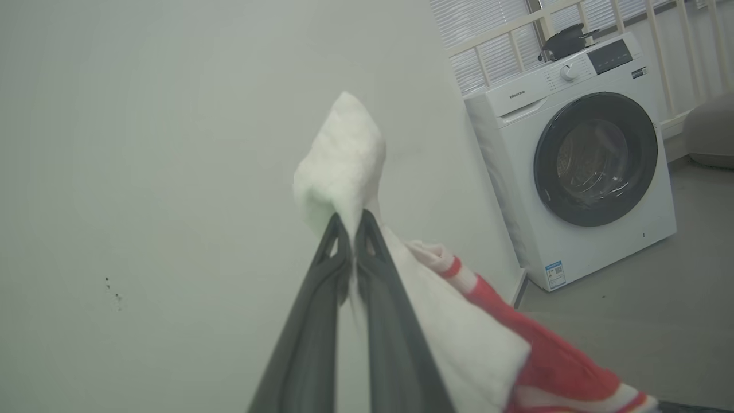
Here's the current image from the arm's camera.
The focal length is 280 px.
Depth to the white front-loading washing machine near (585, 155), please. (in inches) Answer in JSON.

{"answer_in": 35}

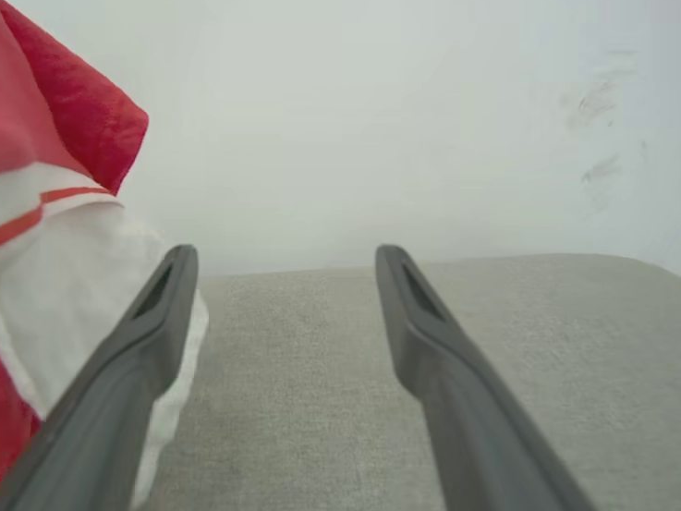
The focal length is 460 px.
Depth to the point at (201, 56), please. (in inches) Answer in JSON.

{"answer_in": 20}

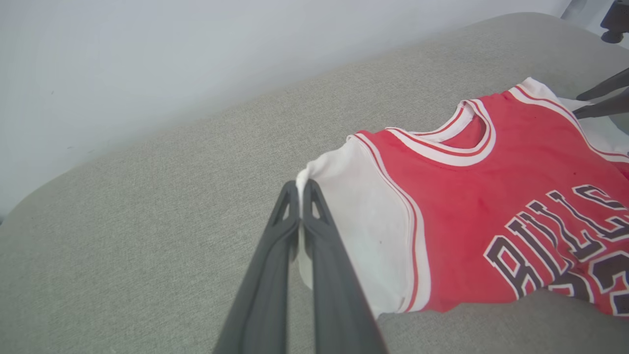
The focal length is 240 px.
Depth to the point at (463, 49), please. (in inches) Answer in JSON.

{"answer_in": 16}

